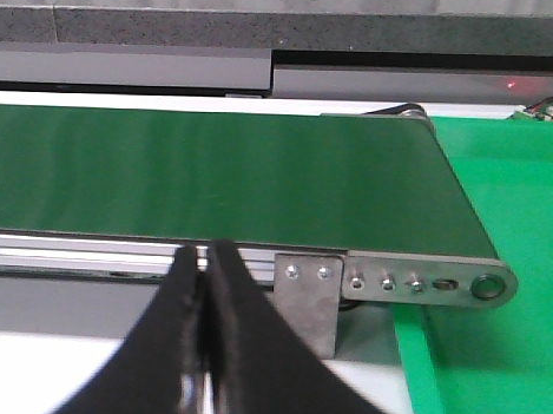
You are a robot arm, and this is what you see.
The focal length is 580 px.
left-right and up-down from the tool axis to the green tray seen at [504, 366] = 15.4 centimeters right / 14.9 centimeters down
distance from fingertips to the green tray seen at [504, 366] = 25.5 centimeters
